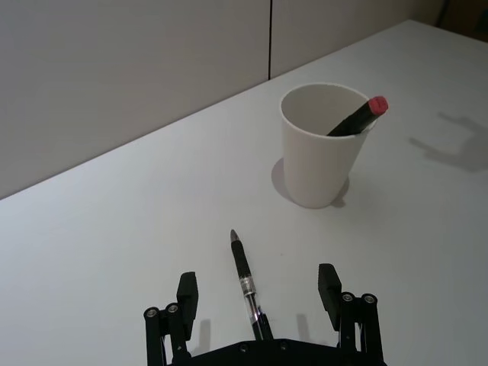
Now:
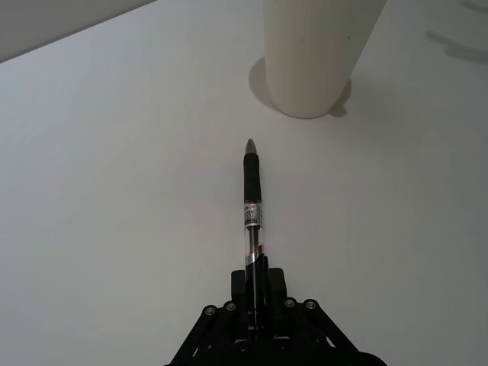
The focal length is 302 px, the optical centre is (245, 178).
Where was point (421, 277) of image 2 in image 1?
[395, 338]
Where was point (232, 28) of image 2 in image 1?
[260, 132]
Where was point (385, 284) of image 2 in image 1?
hidden
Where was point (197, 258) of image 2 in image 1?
[230, 312]
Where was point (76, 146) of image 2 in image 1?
[146, 222]
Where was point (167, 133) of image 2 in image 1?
[210, 215]
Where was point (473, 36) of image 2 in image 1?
[448, 144]
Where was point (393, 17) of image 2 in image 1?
[385, 126]
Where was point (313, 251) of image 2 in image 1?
[315, 312]
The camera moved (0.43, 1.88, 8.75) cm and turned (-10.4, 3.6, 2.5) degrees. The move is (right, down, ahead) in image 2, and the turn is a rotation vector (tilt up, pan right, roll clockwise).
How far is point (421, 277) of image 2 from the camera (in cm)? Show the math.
Match in image 1: (395, 338)
Lens distortion: small
With the camera's turn undone = (395, 338) rotated by (10.4, -3.6, -2.5) degrees = (367, 265)
Shift in x = 367 − 421 = -54 px
Pixels from centre = 367 − 245 = 122 px
Depth = (focal length × move right − pixels from centre × move ahead) ÷ shift = (302 × 0.43 − 122 × 8.75) ÷ (-54) = (129.86 − 1067.5) ÷ (-54) = -937.64 ÷ (-54) = 17.4 cm
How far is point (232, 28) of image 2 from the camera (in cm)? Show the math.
Match in image 1: (260, 132)
Lens distortion: small
With the camera's turn undone = (260, 132) rotated by (10.4, -3.6, -2.5) degrees = (238, 74)
Shift in y = 74 − 28 = 46 px
Pixels from centre = 74 − 178 = -104 px
Depth = (focal length × move down − pixels from centre × move ahead) ÷ shift = (302 × 1.88 − (-104) × 8.75) ÷ 46 = (567.76 − (-910)) ÷ 46 = 1477.76 ÷ 46 = 32.1 cm
